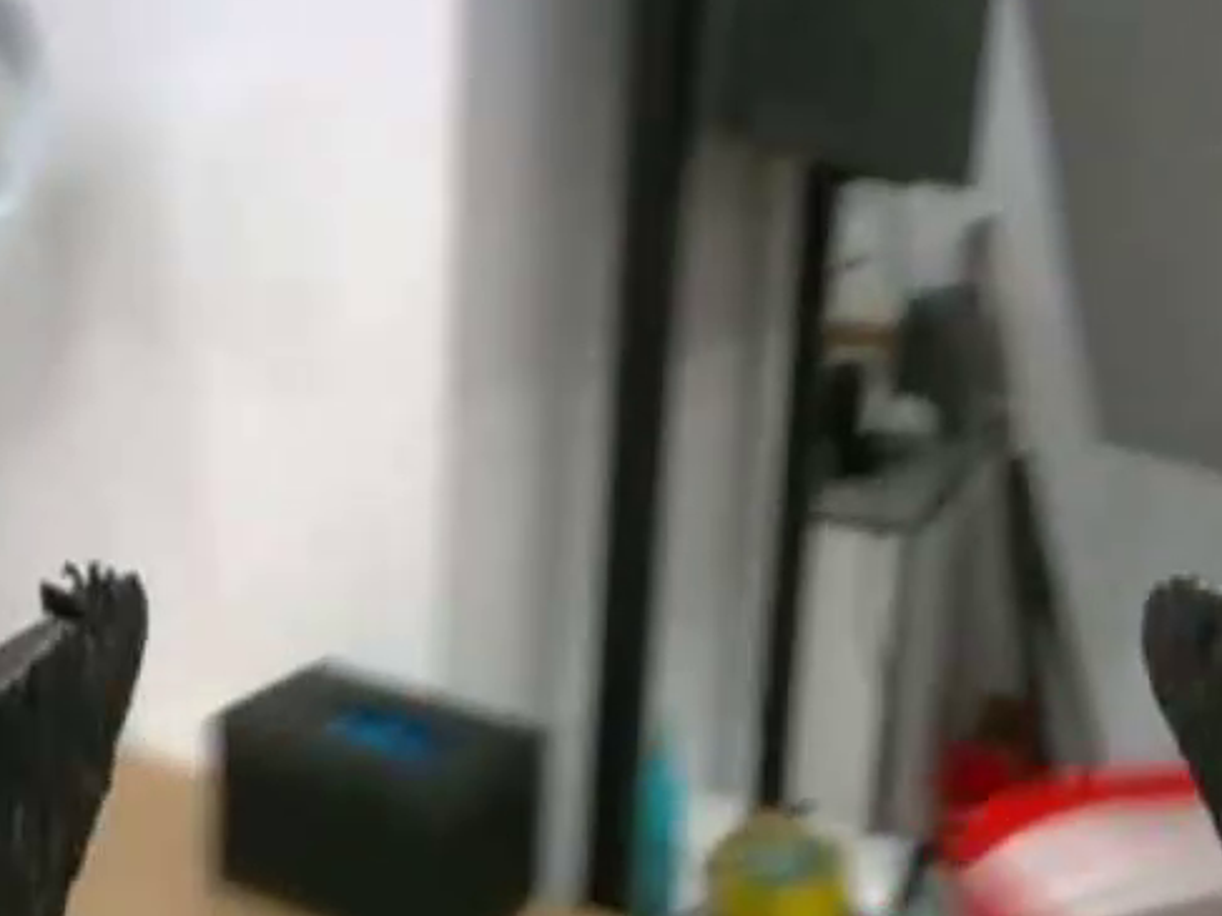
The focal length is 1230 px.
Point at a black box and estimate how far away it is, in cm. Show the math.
Location: (375, 804)
Opposite edges: (222, 760), (535, 861)
Apparent span = sqrt((535 - 222)^2 + (861 - 760)^2) = 329 px
True span: about 21.5 cm
Distance from the camera = focal length * true span / apparent span = 1230 * 21.5 / 329 = 80.4 cm
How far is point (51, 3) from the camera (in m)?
0.98
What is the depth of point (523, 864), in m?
0.84
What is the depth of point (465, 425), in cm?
89.1
